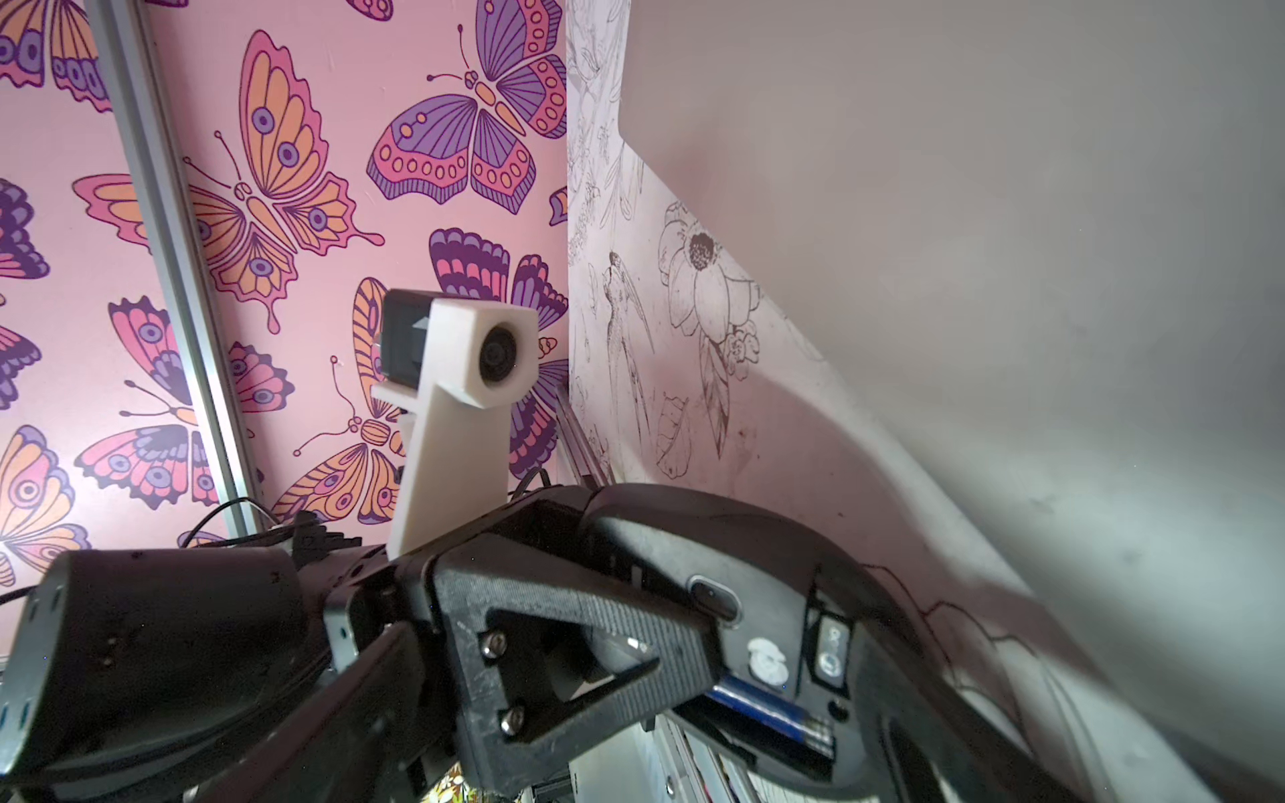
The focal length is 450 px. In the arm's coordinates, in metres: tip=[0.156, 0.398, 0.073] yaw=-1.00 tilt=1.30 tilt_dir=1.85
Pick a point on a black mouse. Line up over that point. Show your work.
Black mouse: pixel (764, 557)
Spot straight below the gripper: (765, 623)
Gap right in the image ≈ -0.006 m
Gap up in the image ≈ 0.012 m
Image right, in the arm's axes = (cos(yaw), sin(yaw)) = (cos(-1.00), sin(-1.00)) = (0.540, -0.841)
Image up, in the arm's axes = (-sin(yaw), cos(yaw)) = (0.841, 0.540)
Move = gap right × image right + gap up × image up = -0.006 × (0.540, -0.841) + 0.012 × (0.841, 0.540) = (0.007, 0.012) m
Goal = tip + move = (0.156, 0.398) + (0.007, 0.012) = (0.163, 0.410) m
Distance to move = √(0.007² + 0.012²) = 0.014 m
Lined up already (within 0.02 m)? 0.014 < 0.02, so yes
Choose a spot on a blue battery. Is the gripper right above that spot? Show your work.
Blue battery: pixel (764, 708)
Spot straight below the gripper: (765, 623)
Gap right in the image ≈ -0.001 m
Gap up in the image ≈ -0.022 m
Image right, in the arm's axes = (cos(yaw), sin(yaw)) = (cos(-1.00), sin(-1.00)) = (0.540, -0.841)
Image up, in the arm's axes = (-sin(yaw), cos(yaw)) = (0.841, 0.540)
Move = gap right × image right + gap up × image up = -0.001 × (0.540, -0.841) + (-0.022) × (0.841, 0.540) = (-0.019, -0.011) m
Goal = tip + move = (0.156, 0.398) + (-0.019, -0.011) = (0.137, 0.387) m
Distance to move = √((-0.019)² + (-0.011)²) = 0.022 m
Lined up (within 0.02 m)? 0.022 ≥ 0.02, so no
